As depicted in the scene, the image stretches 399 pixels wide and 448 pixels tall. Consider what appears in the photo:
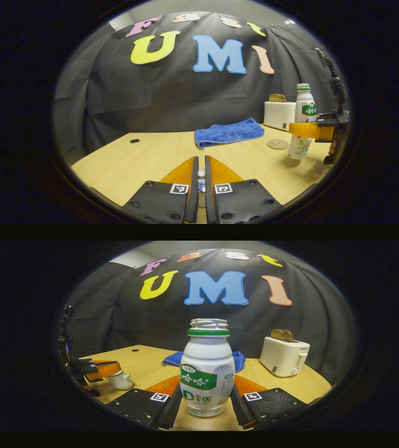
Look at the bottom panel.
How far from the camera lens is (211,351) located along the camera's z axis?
0.268 ft

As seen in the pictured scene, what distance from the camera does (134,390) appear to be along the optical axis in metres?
0.066

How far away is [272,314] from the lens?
0.382m

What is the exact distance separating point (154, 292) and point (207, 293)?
0.380 m

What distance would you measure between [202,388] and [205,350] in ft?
0.142

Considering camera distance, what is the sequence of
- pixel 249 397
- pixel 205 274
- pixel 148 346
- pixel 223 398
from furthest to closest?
pixel 148 346 > pixel 205 274 > pixel 223 398 > pixel 249 397

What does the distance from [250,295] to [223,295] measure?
156 mm

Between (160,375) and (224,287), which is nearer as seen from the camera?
(160,375)

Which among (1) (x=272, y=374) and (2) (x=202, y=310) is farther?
(2) (x=202, y=310)

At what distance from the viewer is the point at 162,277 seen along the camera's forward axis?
46.0 cm

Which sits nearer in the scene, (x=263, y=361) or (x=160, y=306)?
(x=263, y=361)

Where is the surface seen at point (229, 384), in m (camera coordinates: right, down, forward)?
(0.033, 0.052, 0.091)

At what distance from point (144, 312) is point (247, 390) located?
76.1 centimetres

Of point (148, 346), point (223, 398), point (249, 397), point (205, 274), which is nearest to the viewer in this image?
point (249, 397)

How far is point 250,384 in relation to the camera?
9.5cm

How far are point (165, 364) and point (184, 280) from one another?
0.556 meters

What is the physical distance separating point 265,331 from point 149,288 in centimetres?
84.5

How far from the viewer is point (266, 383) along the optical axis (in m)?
0.234

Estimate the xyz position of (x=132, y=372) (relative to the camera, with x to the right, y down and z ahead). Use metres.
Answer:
(-0.264, 0.129, 0.278)

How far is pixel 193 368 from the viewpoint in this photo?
82 mm

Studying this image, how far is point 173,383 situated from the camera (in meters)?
0.111

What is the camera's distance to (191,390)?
0.087 m

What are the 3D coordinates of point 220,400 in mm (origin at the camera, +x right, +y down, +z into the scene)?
(25, 80, 92)
